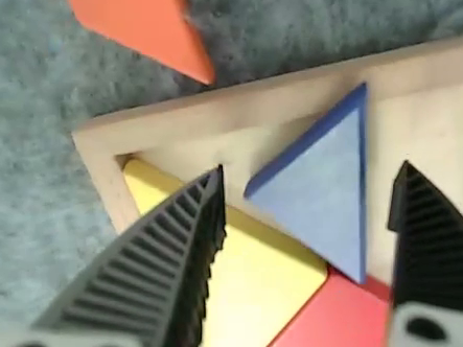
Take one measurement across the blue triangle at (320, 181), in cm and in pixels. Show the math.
Physical size ~ 3.3 cm
Edges: (249, 181), (365, 182)
Apparent size = sqrt((365 - 249)**2 + (182 - 181)**2) = 116 px
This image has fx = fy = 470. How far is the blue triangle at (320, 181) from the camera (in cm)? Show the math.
Depth = focal length * physical size / apparent size = 470 * 3.3 / 116 = 13.4 cm
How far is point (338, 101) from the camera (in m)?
0.121
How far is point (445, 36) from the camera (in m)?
0.120
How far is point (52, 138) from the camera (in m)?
0.143
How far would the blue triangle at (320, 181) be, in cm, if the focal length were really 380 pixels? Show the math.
Depth = focal length * physical size / apparent size = 380 * 3.3 / 116 = 10.8 cm
